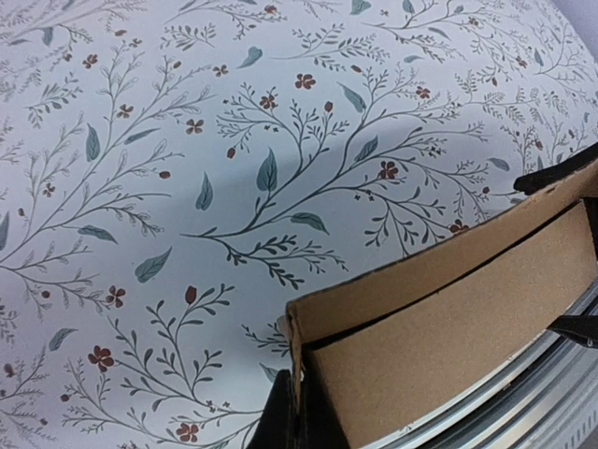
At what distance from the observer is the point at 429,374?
0.352 feet

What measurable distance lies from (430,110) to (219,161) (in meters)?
0.179

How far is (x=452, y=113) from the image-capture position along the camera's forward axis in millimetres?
249

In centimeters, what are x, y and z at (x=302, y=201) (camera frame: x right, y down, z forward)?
(0.4, -1.2, 21.6)

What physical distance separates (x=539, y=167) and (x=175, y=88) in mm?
342

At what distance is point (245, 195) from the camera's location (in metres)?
0.212

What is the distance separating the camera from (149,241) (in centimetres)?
19.8

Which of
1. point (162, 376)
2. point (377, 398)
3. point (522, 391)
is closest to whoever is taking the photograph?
point (377, 398)

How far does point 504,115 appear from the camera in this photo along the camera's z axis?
25.8 cm

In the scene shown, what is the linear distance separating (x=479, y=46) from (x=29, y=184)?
0.459 metres

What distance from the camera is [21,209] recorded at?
7.50 inches

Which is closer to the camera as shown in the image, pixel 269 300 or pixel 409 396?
pixel 409 396

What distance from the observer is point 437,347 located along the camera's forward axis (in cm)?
10.9

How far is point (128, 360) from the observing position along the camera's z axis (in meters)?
0.179

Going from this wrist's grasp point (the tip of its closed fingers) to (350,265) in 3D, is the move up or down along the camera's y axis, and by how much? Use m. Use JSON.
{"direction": "up", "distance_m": 0.022}

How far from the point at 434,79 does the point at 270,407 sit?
0.289 meters

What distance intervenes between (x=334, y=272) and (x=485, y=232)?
0.113 meters

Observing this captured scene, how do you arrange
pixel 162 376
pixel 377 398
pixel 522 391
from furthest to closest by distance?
pixel 522 391, pixel 162 376, pixel 377 398

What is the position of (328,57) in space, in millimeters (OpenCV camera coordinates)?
(27, -138, 246)

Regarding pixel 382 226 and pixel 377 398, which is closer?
pixel 377 398

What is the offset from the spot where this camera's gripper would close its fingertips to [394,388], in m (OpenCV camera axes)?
(0.037, 0.011, 0.012)

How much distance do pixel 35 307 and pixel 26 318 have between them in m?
0.013

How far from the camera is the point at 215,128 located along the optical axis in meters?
0.221

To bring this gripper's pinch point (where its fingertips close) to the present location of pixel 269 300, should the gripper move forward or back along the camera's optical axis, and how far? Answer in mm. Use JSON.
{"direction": "forward", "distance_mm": 106}

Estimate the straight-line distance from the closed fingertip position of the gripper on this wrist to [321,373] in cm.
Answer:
1.4

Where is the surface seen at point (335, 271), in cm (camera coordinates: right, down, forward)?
(2.6, 3.4, 20.8)
